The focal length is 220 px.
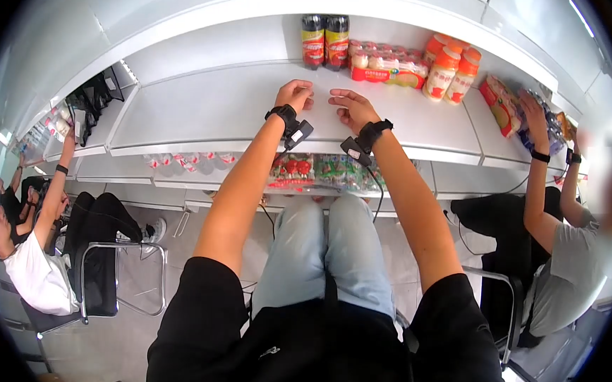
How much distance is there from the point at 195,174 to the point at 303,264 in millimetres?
568

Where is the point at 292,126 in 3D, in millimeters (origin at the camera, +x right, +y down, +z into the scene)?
(-28, -135, 439)

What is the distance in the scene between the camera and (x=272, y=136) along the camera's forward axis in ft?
1.28

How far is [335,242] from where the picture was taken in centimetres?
59.5

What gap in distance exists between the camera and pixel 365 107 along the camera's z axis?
1.326 ft

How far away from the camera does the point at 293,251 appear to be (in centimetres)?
56.8

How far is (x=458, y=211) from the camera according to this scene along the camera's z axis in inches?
32.40

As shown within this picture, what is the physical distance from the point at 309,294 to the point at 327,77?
0.59 m

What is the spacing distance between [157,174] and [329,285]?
82.3 cm

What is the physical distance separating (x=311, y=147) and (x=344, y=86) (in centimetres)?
25.1

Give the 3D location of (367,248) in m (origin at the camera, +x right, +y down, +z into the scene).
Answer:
(0.167, 0.156, 0.559)

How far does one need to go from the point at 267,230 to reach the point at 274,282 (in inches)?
24.08

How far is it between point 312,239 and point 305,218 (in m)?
0.07

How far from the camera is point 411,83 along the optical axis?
509 millimetres

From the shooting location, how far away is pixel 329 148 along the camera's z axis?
18.48 inches

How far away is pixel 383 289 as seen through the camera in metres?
0.52

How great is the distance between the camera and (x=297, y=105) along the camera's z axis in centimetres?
43.4

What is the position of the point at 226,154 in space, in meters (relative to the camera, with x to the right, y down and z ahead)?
(-0.252, -0.115, 0.652)
